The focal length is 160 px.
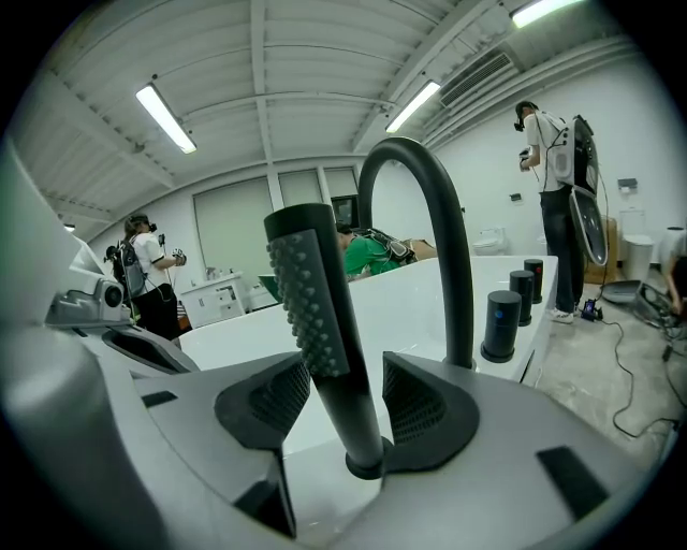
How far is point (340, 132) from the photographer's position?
8.266ft

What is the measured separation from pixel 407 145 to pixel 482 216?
11.841 ft

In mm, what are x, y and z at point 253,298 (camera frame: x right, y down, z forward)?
(-1768, 447, 2868)

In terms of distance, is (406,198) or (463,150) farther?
(406,198)

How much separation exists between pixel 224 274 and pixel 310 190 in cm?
249.6

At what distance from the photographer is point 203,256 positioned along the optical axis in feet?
8.668

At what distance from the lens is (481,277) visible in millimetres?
712

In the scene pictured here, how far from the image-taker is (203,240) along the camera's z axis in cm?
261.7

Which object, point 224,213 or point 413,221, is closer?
point 224,213

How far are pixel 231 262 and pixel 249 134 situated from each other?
2.352 meters

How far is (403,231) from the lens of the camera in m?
3.745

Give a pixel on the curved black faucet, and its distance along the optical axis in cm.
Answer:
(429,183), 10.8 cm

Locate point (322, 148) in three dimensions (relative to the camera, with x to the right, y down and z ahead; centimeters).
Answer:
(-48.3, -262.4, 286.7)

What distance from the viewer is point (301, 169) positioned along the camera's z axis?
300.7cm

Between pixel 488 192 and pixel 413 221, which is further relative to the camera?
pixel 413 221

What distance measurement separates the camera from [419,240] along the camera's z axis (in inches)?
98.78

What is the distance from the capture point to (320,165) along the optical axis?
3.103 metres

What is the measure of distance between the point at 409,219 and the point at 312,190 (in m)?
2.393
